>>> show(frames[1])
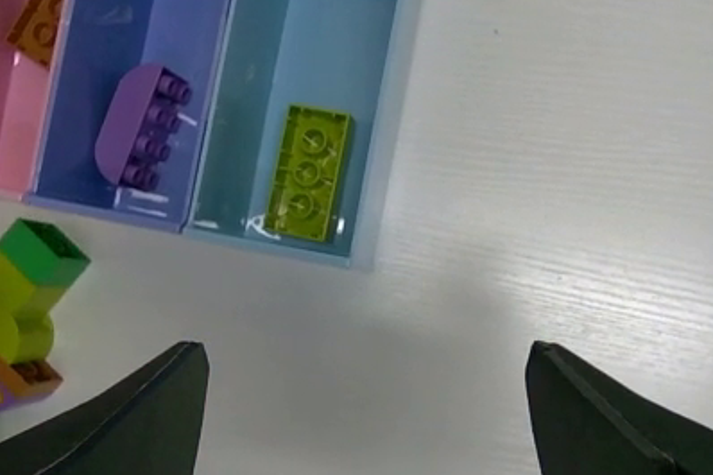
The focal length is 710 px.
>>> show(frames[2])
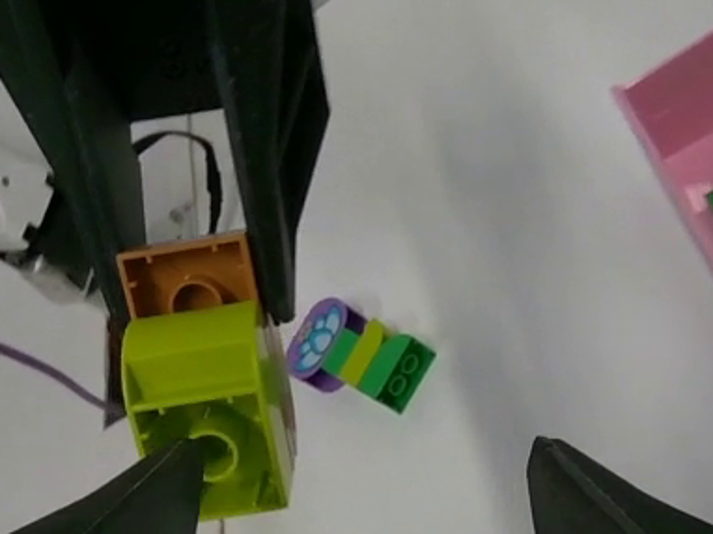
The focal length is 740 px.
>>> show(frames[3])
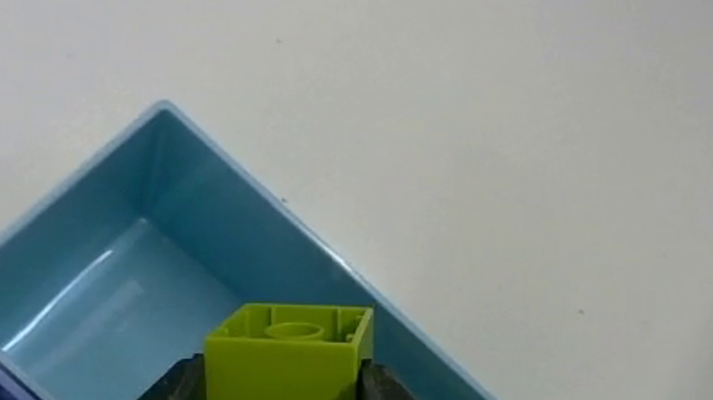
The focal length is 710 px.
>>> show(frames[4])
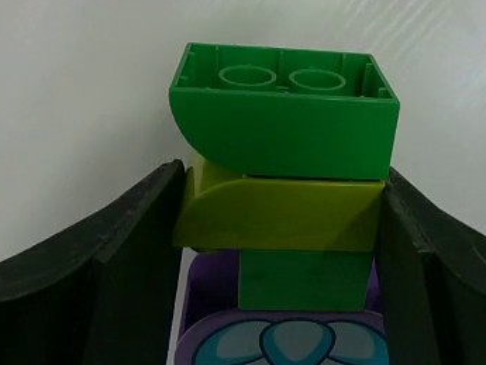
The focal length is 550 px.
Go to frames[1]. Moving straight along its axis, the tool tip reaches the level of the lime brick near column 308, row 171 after 18 centimetres.
